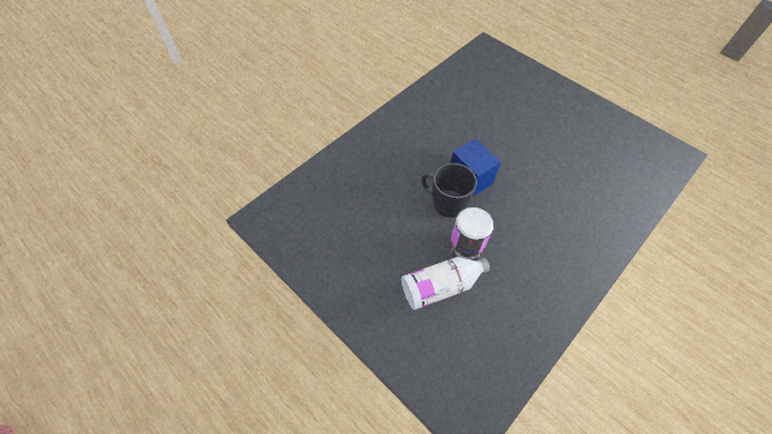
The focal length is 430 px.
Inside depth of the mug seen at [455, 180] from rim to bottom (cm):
8.8
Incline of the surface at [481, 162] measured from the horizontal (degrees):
0
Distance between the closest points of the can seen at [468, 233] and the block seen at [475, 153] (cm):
9.7
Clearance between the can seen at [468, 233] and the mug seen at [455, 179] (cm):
3.4
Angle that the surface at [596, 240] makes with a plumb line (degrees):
90
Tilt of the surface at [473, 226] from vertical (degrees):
90
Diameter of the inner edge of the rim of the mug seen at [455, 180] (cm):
8.6
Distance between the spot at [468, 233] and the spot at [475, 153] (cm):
22.7
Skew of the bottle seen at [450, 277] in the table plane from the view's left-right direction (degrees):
21
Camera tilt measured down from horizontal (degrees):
58
